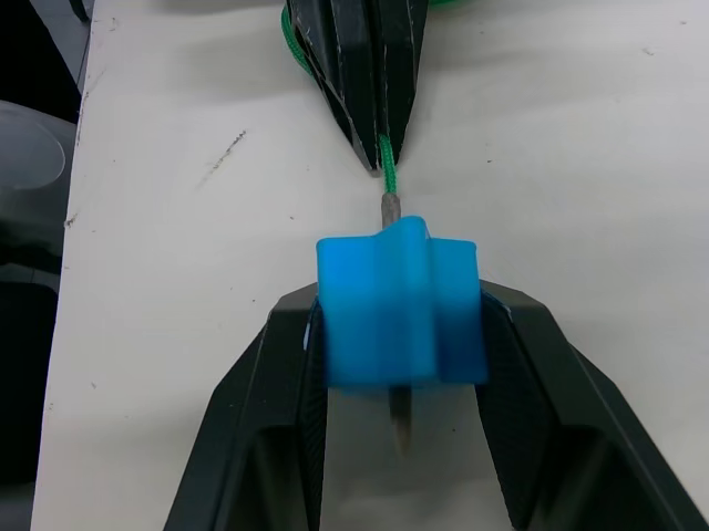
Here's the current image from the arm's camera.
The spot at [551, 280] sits 4.1in from the camera.
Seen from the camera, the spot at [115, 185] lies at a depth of 4.6in.
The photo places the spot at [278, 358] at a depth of 2.6in.
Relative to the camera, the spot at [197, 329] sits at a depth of 4.0in.
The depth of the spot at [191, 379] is 3.9in.
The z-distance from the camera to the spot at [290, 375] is 2.5in.
